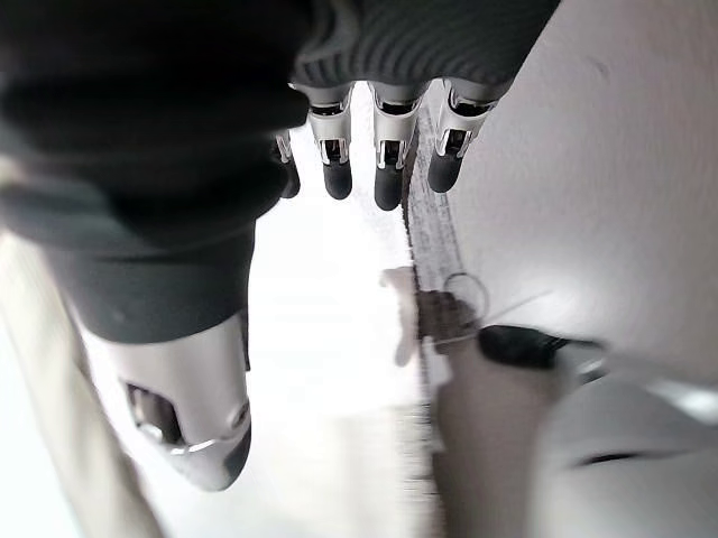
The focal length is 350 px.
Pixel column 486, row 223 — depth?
About 580 millimetres

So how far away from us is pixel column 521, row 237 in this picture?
About 569 millimetres

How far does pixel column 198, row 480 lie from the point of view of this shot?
About 81 millimetres

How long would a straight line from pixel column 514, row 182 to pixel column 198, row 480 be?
About 619 millimetres

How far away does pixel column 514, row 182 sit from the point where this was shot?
About 572 millimetres

